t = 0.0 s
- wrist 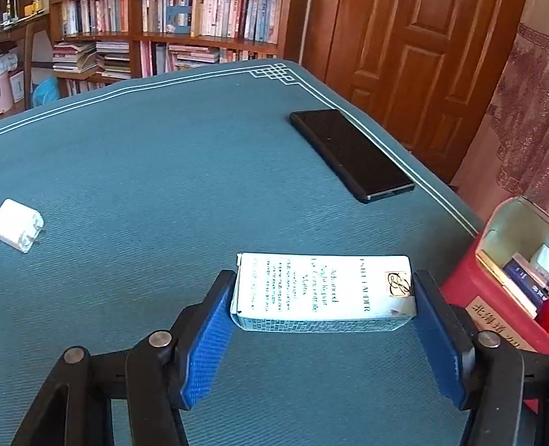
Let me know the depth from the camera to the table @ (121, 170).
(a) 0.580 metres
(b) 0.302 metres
(b)
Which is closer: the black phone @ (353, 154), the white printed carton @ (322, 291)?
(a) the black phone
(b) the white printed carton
(b)
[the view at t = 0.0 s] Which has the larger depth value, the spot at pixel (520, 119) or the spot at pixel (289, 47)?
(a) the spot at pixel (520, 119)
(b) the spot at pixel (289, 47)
(b)
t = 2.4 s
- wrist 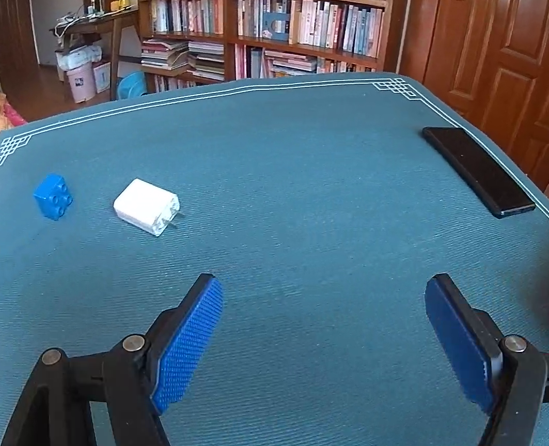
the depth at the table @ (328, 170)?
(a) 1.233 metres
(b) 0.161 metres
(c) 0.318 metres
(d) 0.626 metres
(c)
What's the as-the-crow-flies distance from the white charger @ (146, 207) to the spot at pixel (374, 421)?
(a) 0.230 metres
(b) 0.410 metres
(a)
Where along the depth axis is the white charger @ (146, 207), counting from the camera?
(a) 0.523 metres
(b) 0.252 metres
(b)
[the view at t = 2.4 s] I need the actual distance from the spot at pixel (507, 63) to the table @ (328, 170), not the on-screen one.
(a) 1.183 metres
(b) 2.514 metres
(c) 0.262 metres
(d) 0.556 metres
(a)
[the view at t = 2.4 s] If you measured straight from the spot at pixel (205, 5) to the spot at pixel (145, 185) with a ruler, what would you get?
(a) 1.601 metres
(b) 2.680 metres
(a)
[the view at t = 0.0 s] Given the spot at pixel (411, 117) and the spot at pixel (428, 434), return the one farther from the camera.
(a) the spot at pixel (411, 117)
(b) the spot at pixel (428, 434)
(a)
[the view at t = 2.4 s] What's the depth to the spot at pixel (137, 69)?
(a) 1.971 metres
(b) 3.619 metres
(a)
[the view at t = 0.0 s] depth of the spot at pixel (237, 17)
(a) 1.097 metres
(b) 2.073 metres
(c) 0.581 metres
(a)
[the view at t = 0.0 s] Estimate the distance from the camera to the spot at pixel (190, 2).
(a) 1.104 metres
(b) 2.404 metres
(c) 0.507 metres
(a)
